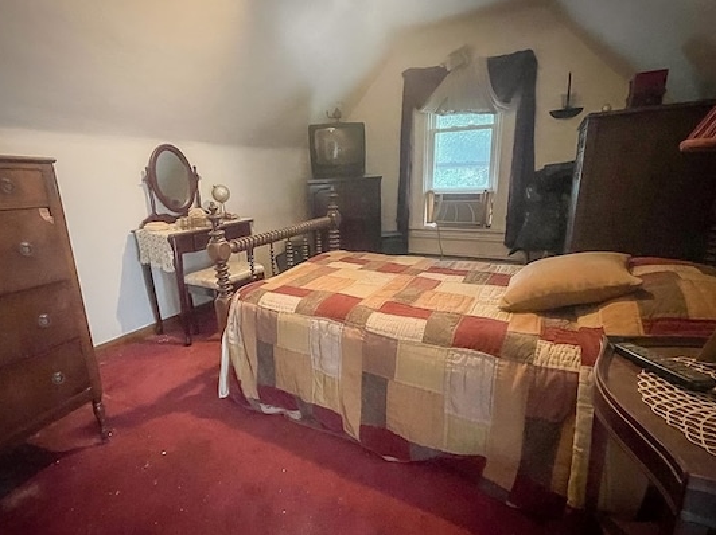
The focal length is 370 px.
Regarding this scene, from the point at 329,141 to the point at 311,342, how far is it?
2906 millimetres

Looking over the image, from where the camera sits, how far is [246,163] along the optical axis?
3.50m

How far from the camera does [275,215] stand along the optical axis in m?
3.94

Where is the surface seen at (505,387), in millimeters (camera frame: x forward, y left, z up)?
(1196, -465, -385)

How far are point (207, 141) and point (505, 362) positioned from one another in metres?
2.86

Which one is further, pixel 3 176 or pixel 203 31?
pixel 203 31

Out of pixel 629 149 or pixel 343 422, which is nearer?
pixel 343 422

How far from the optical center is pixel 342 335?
57.0 inches

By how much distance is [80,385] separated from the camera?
1.48m

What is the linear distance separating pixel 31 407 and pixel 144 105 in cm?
191

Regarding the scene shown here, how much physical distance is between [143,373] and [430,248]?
326cm

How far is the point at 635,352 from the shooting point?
89 centimetres

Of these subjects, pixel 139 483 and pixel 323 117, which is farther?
pixel 323 117

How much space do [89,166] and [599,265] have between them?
8.97ft

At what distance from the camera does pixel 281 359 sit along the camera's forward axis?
1.62 metres

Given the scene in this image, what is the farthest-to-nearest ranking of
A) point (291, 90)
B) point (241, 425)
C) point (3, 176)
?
point (291, 90) → point (241, 425) → point (3, 176)

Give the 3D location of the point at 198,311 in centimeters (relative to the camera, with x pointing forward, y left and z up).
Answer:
(314, 139, -38)

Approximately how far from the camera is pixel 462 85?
12.4 ft

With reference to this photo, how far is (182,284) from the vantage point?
2.44 m

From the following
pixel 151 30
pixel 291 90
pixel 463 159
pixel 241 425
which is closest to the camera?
pixel 241 425

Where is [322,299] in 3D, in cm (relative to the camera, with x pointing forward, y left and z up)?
(158, 16, -14)

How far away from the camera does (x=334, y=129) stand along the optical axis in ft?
12.8

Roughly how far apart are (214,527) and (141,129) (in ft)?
8.03
